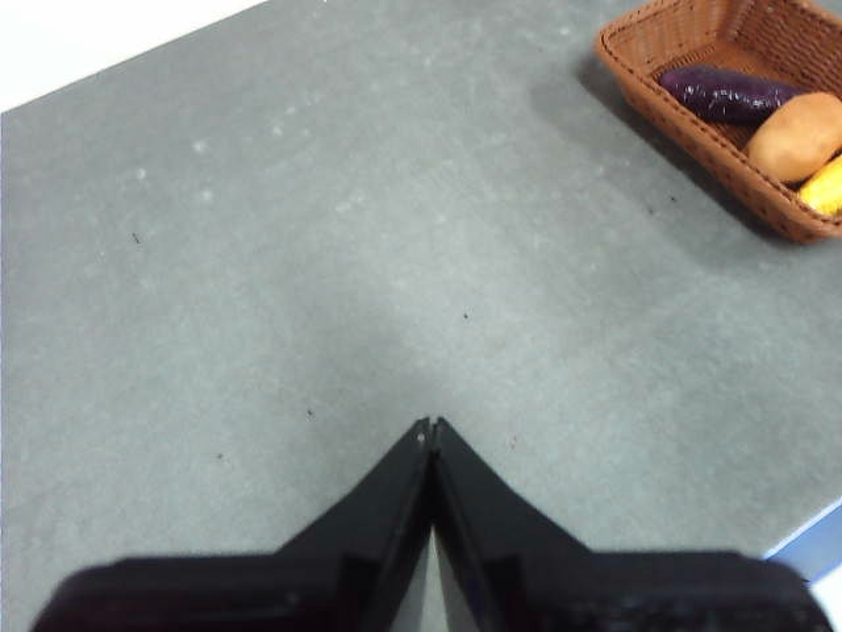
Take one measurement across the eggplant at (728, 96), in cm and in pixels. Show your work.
Real size ~ 4.6 cm
Edge pixels: (724, 121), (734, 71)
Size in pixels = sqrt((734 - 724)**2 + (121 - 71)**2) = 51 px
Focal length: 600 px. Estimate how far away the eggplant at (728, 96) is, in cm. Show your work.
Depth = focal length * real size / size in pixels = 600 * 4.6 / 51 = 54.1 cm
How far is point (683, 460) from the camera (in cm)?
41.3
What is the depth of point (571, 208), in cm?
52.9
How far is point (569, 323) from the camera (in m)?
0.475
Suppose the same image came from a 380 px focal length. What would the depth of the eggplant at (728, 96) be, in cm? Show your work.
Depth = focal length * real size / size in pixels = 380 * 4.6 / 51 = 34.3 cm
